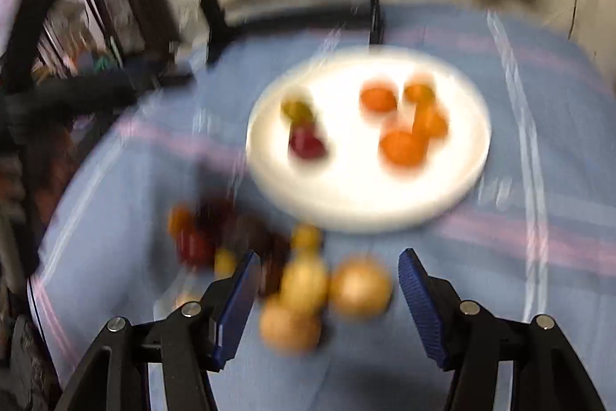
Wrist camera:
**Question:** If the photo were read like a map with north at the top, which of the large orange at (x=405, y=150) or the tan round fruit at (x=360, y=285) would be further south?
**Answer:** The tan round fruit.

**Question:** After applying np.flipud to the image, which would appear lower, the tan round fruit at (x=360, y=285) or the large orange at (x=405, y=150)?
**Answer:** The large orange.

